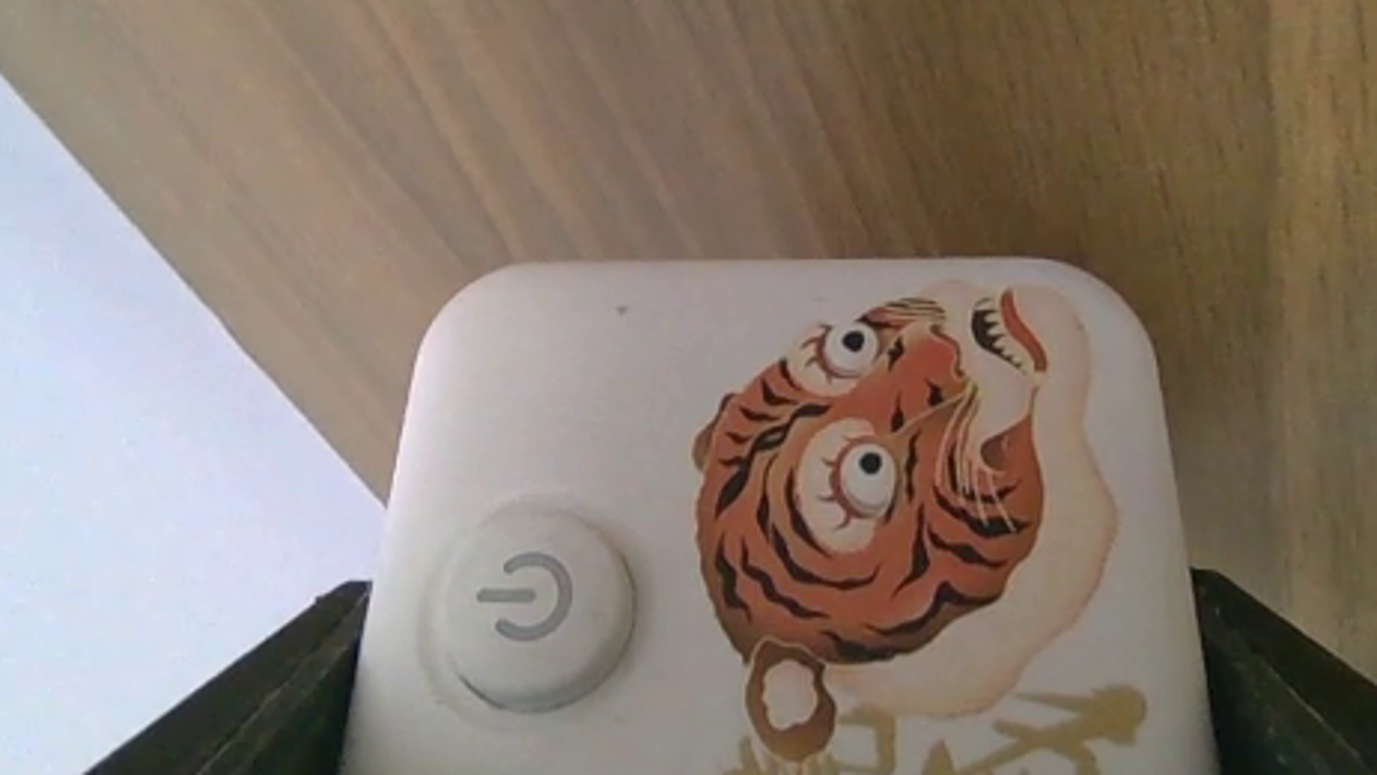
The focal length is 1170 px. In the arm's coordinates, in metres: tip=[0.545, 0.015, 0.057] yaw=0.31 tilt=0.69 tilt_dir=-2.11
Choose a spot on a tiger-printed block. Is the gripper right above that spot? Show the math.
Tiger-printed block: pixel (809, 484)
Where the gripper would land: (986, 308)
Offset right in the image ≈ 0.001 m
Offset up in the image ≈ 0.022 m (measured in the arm's xy plane; from this camera angle, the point appears below the landing spot)
Image right, in the arm's axes = (cos(yaw), sin(yaw)) = (cos(0.31), sin(0.31)) = (0.952, 0.305)
Image up, in the arm's axes = (-sin(yaw), cos(yaw)) = (-0.305, 0.952)
Move = offset right * image right + offset up * image up = 0.001 * (0.952, 0.305) + 0.022 * (-0.305, 0.952) = (-0.006, 0.021) m
Target = tip + move = (0.545, 0.015) + (-0.006, 0.021) = (0.539, 0.036) m
Distance to move = sqrt((-0.006)^2 + 0.021^2) = 0.022 m
Lined up (within 0.02 m)? 0.022 >= 0.02, so no
